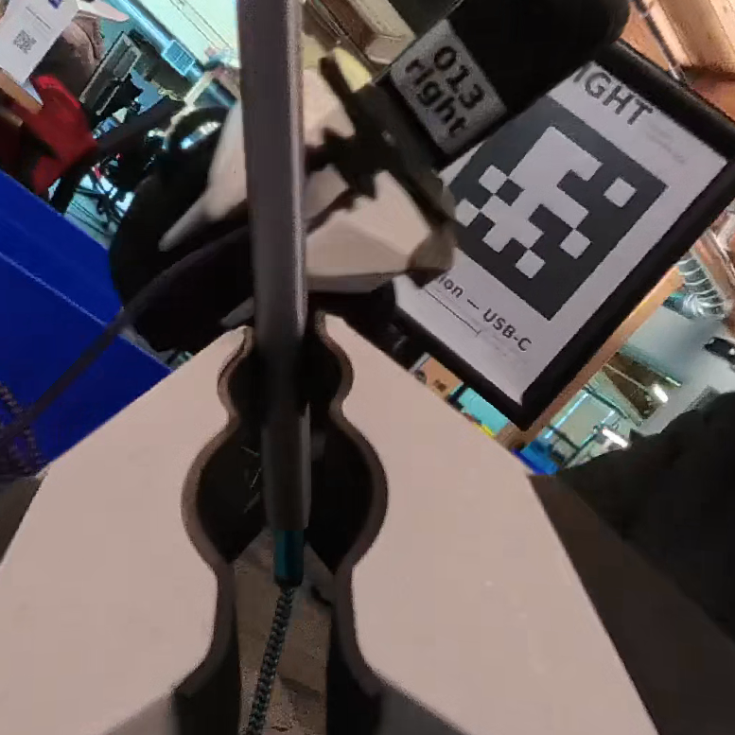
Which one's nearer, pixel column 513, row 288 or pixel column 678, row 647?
Should be pixel column 678, row 647.
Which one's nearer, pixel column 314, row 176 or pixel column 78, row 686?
Should be pixel column 78, row 686.
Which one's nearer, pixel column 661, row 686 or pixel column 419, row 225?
Should be pixel column 661, row 686.
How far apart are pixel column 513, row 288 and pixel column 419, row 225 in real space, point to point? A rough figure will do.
Just about 19 in.
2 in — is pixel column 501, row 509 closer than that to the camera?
No
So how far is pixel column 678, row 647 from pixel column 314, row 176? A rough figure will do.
About 8 in apart.
